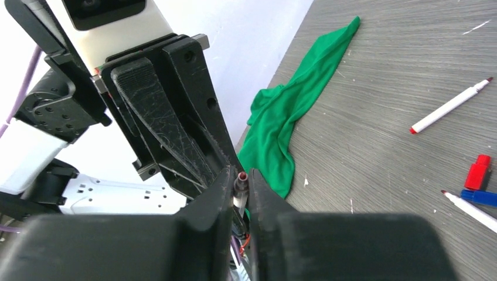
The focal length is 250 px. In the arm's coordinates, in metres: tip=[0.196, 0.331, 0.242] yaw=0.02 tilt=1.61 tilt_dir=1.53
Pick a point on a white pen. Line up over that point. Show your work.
White pen: at (472, 91)
Going straight down, the gripper lands at: (434, 254)
Offset right in the picture ≈ 0.113 m
Offset up in the picture ≈ 0.128 m
Picture right, in the arm's axes = (cos(yaw), sin(yaw)) = (cos(0.02), sin(0.02)) = (1.000, 0.020)
Picture up, in the arm's axes = (-sin(yaw), cos(yaw)) = (-0.020, 1.000)
Move = offset right × picture right + offset up × picture up = 0.113 × (1.000, 0.020) + 0.128 × (-0.020, 1.000) = (0.110, 0.130) m
Target = tip + move = (0.196, 0.331) + (0.110, 0.130) = (0.306, 0.461) m
Distance to move = √(0.110² + 0.130²) = 0.170 m
Lined up before moving (within 0.02 m)? 0.170 ≥ 0.02, so no
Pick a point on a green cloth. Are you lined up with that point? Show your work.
Green cloth: at (282, 103)
Going straight down, the gripper lands at: (434, 254)
Offset right in the picture ≈ -0.112 m
Offset up in the picture ≈ 0.321 m
Picture right, in the arm's axes = (cos(yaw), sin(yaw)) = (cos(0.02), sin(0.02)) = (1.000, 0.020)
Picture up, in the arm's axes = (-sin(yaw), cos(yaw)) = (-0.020, 1.000)
Move = offset right × picture right + offset up × picture up = -0.112 × (1.000, 0.020) + 0.321 × (-0.020, 1.000) = (-0.118, 0.319) m
Target = tip + move = (0.196, 0.331) + (-0.118, 0.319) = (0.078, 0.650) m
Distance to move = √((-0.118)² + 0.319²) = 0.340 m
Lined up (within 0.02 m)? 0.340 ≥ 0.02, so no
